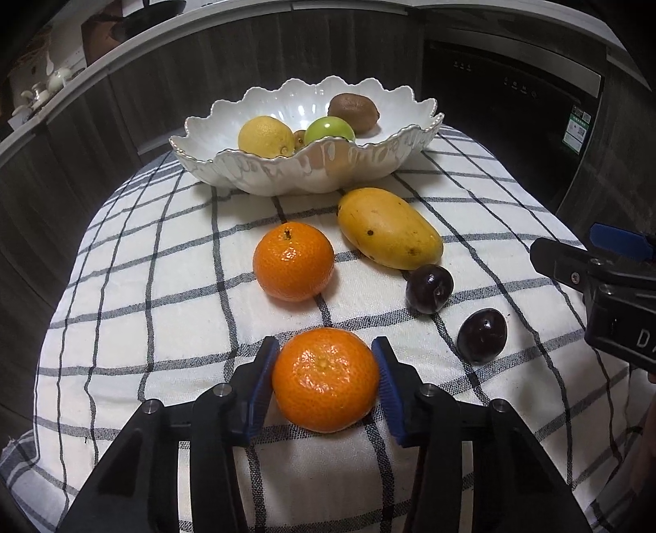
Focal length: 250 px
Prompt: ok so the white scalloped bowl at 263,172 and the green apple at 329,128, which one is further away from the camera in this shot
Response: The green apple, by depth.

Prompt: ok so the checked cloth at 163,295 and the small brown fruit at 300,137, which one is further away from the camera in this shot
Response: The small brown fruit, by depth.

Prompt: ok so the kiwi at 352,112 and the lemon at 265,137, which one is further away from the camera in this shot
Response: The kiwi, by depth.

Prompt: ok so the mango at 388,228 and the point at 369,396, which one is further away from the camera in this shot
Response: The mango at 388,228, by depth.

Prompt: ok so the point at 292,399 and the point at 224,135, which one is further away from the camera in this shot
Response: The point at 224,135, by depth.

Prompt: ok so the point at 319,131 and the point at 240,397, which one is further away from the camera in this shot
Response: The point at 319,131, by depth.

